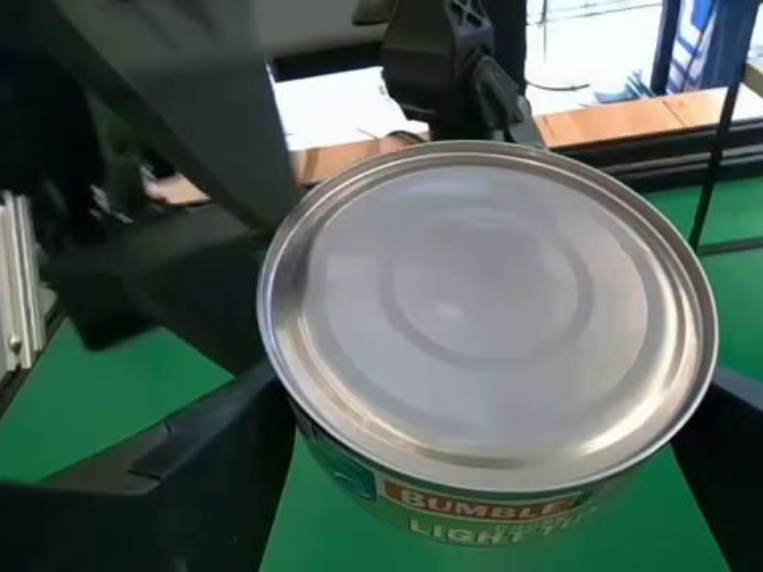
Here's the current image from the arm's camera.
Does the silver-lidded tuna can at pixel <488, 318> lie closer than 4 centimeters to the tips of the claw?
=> Yep.
